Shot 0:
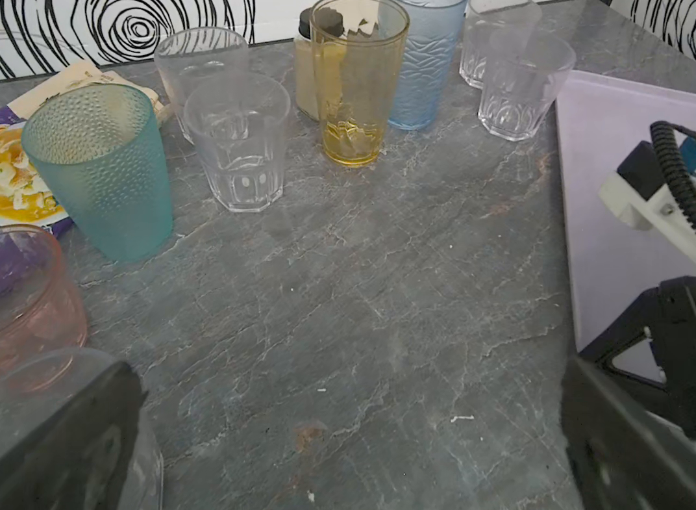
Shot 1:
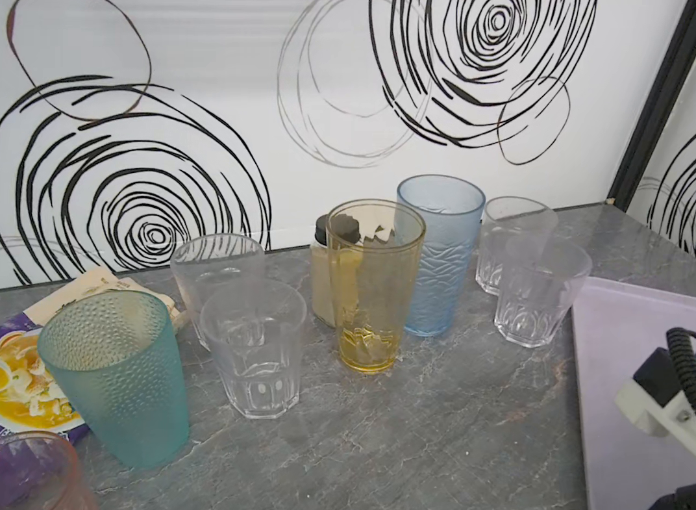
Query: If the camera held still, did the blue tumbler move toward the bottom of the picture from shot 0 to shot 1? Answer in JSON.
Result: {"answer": "yes"}
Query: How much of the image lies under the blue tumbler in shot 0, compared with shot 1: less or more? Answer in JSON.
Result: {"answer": "more"}
